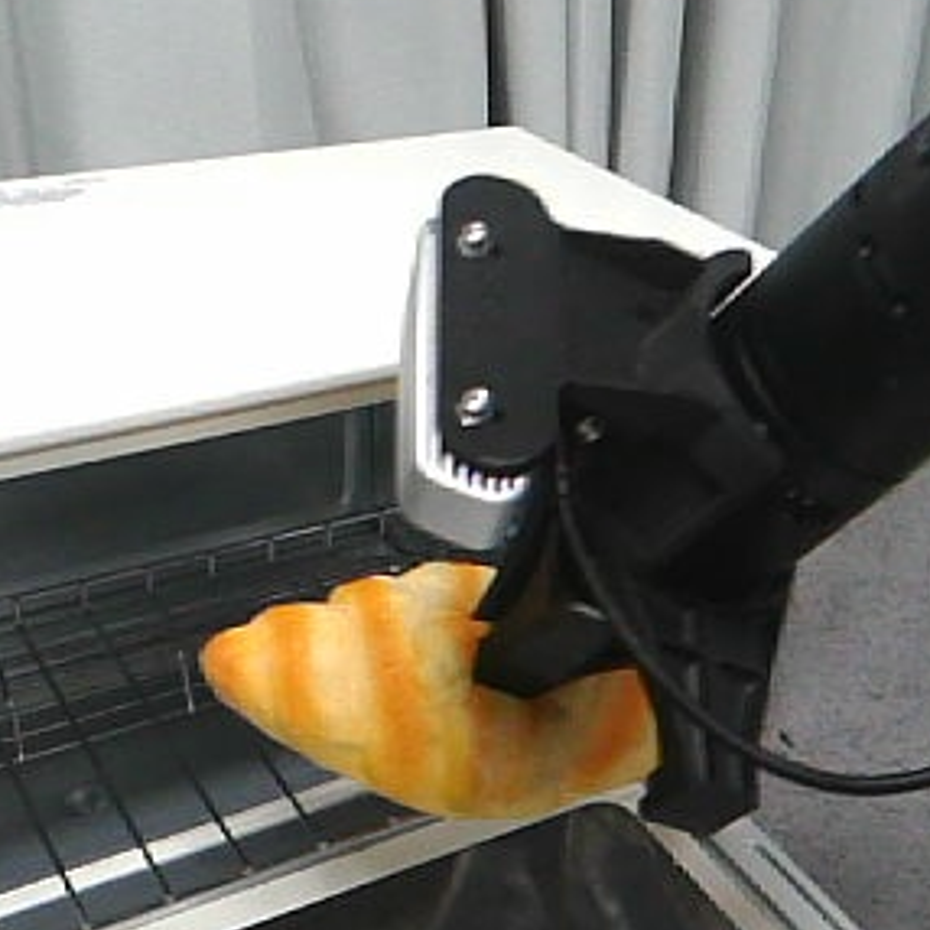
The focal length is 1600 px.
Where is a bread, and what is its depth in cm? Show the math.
Location: (359, 677)
Opposite edges: (384, 796), (473, 618)
Span in the image = √((473 - 384)² + (796 - 618)²) = 199 px
Actual span ≈ 5.5 cm
Distance = focal length × actual span / span in the image = 1600 × 5.5 / 199 = 44.2 cm
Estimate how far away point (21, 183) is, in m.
0.572
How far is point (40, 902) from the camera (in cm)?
48.3
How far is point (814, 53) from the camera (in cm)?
90.7
